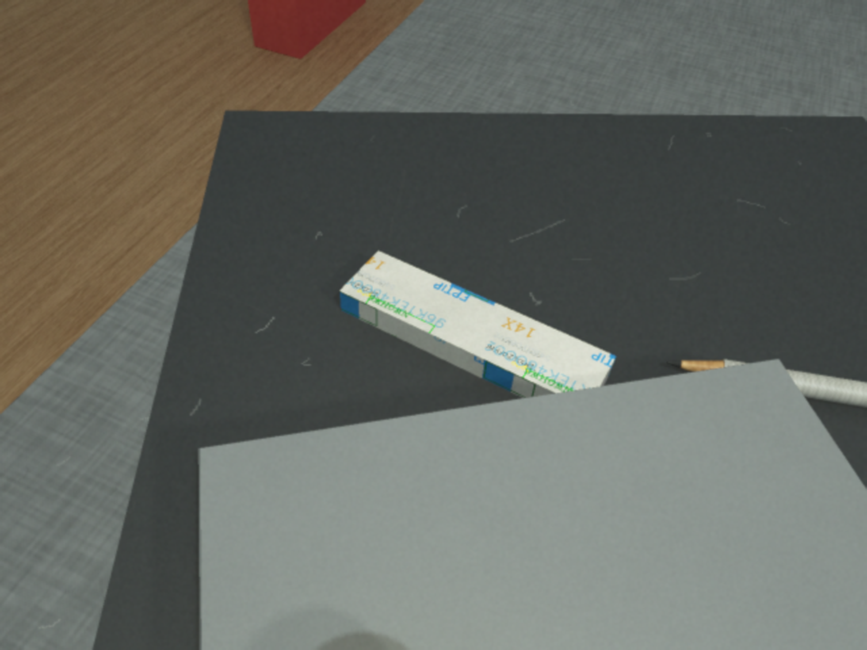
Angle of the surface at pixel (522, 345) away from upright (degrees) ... 90
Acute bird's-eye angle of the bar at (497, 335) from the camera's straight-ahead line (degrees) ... 63
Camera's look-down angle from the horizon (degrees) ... 48
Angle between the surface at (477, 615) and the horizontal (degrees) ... 0
